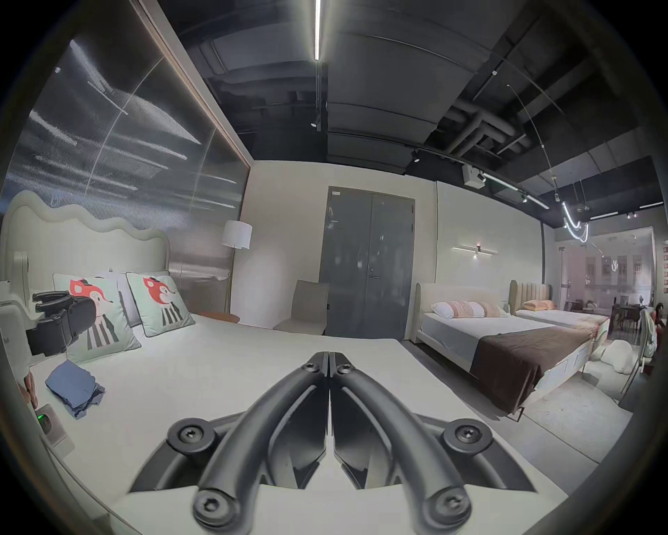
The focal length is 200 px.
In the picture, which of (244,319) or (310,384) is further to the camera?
(244,319)

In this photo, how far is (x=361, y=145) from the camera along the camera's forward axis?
8.063 ft

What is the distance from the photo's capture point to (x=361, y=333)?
294.1 centimetres

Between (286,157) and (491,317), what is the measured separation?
422.6cm

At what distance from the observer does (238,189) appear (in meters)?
2.721

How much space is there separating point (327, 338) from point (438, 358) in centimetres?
175.3

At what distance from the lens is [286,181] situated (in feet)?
9.651

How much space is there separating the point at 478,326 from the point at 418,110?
2.517 m

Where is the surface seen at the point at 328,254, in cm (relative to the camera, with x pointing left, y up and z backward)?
(7.2, 20.6, -293.8)

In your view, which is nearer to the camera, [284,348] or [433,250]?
[284,348]

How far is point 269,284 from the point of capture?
9.309 ft

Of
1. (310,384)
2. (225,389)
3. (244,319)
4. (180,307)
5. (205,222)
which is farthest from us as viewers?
(244,319)

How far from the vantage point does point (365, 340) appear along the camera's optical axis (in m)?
1.316

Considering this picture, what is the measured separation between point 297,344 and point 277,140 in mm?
3406

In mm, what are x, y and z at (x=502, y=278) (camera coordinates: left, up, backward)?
(-3431, -200, -3052)

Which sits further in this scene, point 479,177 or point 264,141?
point 264,141

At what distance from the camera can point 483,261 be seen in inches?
119.56

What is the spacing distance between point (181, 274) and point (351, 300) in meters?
2.284

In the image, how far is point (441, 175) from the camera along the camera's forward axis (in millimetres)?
3103

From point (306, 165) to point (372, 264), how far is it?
1.943 m

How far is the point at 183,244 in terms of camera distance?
1629 mm

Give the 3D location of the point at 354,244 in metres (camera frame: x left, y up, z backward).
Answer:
(-0.311, 0.367, -2.968)

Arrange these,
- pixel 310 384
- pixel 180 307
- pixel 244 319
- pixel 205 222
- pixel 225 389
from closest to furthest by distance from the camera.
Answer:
pixel 310 384 < pixel 225 389 < pixel 180 307 < pixel 205 222 < pixel 244 319
